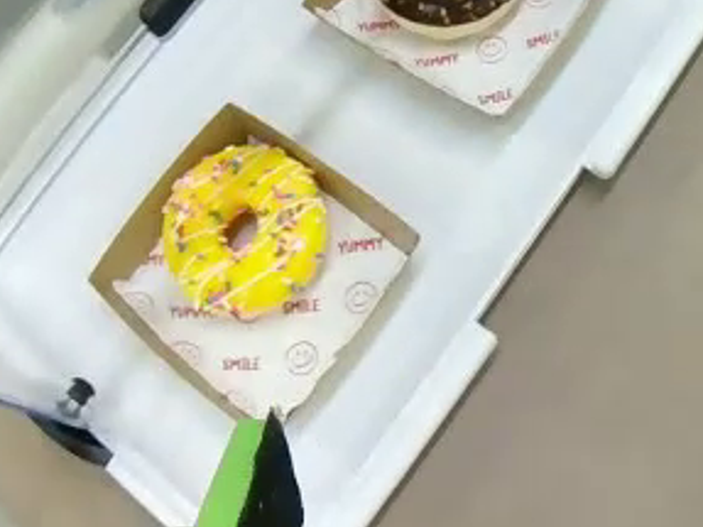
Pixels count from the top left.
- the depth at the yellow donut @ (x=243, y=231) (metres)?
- Around 0.486 m
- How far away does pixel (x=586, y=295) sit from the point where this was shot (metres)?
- Around 0.448 m
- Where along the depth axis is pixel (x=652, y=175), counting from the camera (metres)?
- Around 0.455 m
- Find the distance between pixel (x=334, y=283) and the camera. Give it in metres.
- Around 0.478 m
